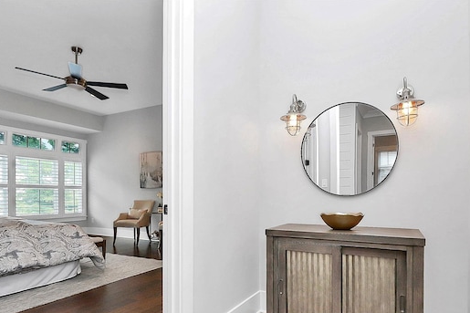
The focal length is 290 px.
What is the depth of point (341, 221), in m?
1.803
